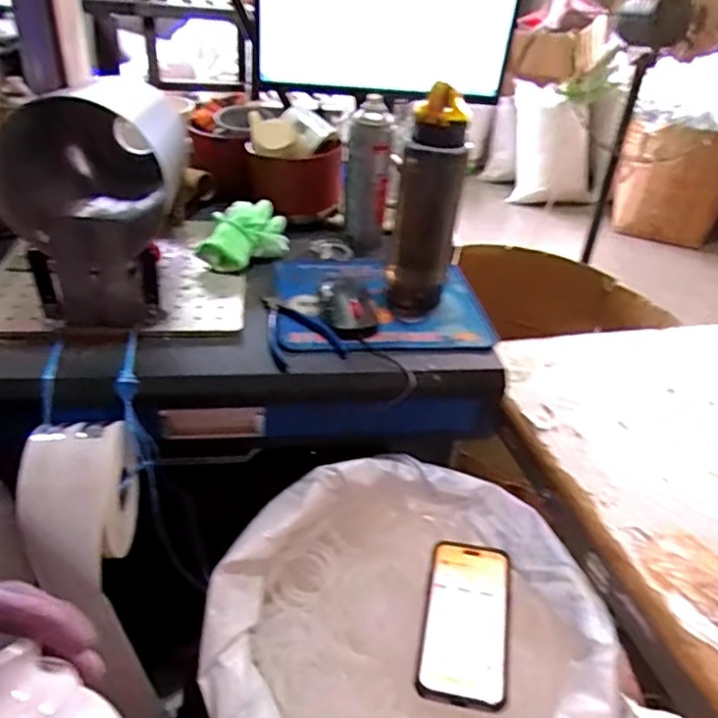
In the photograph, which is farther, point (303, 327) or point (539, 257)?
point (539, 257)

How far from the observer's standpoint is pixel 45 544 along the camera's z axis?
50.0 centimetres

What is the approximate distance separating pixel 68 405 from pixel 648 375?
71.5 centimetres

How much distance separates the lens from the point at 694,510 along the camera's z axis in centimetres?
60.6

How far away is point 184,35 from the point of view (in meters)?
2.047

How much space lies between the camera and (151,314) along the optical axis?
65.0 centimetres

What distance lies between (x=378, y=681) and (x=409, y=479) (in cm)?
20.3

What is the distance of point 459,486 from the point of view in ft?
2.167

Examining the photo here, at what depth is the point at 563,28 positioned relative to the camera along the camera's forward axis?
2.486m

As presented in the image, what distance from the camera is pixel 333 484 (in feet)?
2.150

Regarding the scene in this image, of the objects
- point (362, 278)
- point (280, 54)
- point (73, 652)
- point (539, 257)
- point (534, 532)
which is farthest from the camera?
point (539, 257)

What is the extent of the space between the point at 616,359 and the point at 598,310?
23.58 inches

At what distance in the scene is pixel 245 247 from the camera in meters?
0.768

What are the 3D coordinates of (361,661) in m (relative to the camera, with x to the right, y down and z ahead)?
(0.002, 0.295, 0.576)

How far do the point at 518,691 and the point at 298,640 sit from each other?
21.7 cm

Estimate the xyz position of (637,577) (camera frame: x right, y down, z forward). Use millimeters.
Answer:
(249, 195, 529)

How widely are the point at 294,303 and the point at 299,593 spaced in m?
0.338

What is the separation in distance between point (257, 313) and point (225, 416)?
0.132m

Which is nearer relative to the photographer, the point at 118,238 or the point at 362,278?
the point at 118,238

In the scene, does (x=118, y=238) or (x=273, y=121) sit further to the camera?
(x=273, y=121)

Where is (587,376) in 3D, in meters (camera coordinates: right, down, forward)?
(0.305, 0.023, 0.791)

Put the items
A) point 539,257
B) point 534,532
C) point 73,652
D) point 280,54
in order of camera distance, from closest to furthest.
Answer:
point 73,652, point 534,532, point 280,54, point 539,257

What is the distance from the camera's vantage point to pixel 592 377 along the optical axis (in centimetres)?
79.0
